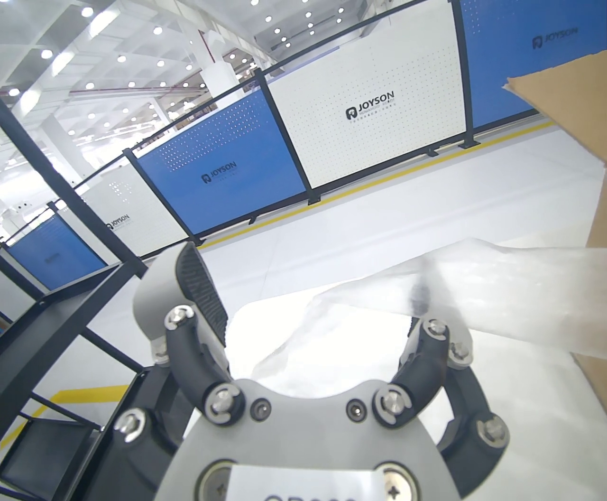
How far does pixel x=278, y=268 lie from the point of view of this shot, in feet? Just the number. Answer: 5
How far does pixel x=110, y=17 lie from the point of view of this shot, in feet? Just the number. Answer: 11
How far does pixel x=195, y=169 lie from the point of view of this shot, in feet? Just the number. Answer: 7
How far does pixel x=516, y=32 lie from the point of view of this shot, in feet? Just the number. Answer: 5
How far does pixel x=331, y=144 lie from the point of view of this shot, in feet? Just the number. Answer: 7
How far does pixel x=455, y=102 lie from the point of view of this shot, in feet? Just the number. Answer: 6
